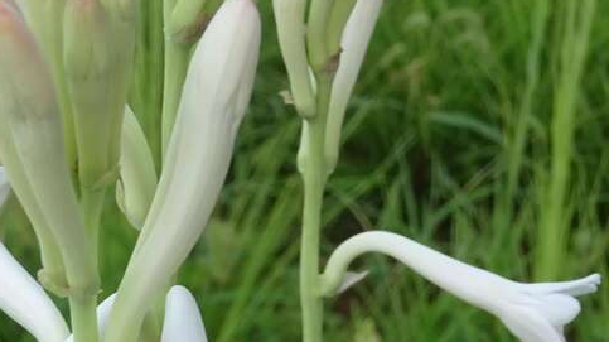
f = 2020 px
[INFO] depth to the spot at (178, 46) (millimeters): 343
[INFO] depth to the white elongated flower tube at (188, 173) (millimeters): 323
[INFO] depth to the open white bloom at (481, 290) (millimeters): 384
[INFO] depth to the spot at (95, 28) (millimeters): 307
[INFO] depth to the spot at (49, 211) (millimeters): 321
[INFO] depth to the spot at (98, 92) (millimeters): 313
